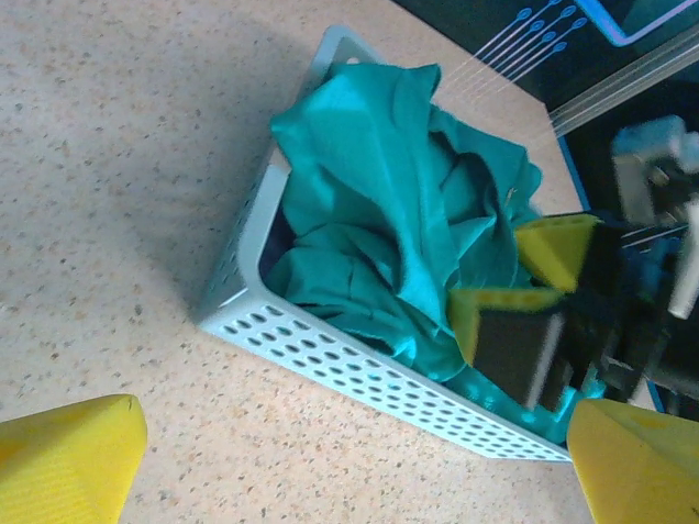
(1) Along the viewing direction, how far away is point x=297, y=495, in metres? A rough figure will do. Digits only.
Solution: 0.24
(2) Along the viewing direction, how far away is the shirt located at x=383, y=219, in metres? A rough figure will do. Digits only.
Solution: 0.20
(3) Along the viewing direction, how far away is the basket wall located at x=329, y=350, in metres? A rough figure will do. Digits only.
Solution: 0.21
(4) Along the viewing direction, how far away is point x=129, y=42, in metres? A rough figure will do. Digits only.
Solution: 0.27
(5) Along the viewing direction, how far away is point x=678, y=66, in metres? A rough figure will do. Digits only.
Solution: 0.69
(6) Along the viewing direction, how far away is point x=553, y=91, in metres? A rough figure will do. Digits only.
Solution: 0.76
